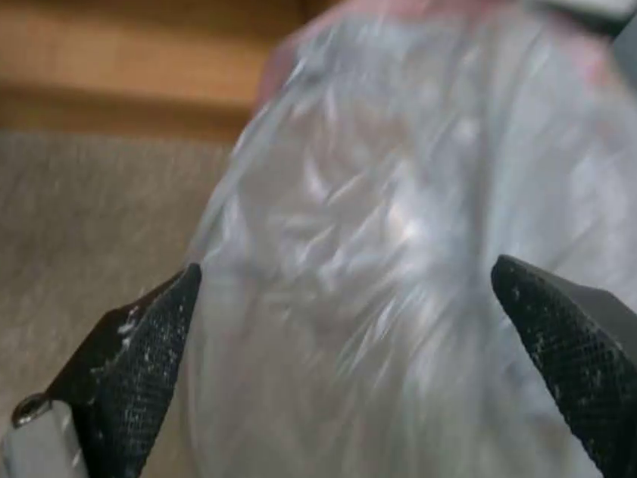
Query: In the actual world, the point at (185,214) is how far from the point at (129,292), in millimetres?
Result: Roughly 90 millimetres.
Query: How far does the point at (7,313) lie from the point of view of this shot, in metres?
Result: Roughly 0.34 metres.
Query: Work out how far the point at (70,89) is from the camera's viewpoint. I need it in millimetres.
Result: Roughly 378 millimetres.
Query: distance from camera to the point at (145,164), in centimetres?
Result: Roughly 44 centimetres.
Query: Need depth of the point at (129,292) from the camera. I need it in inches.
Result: Roughly 15 inches.
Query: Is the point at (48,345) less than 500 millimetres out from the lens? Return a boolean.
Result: True
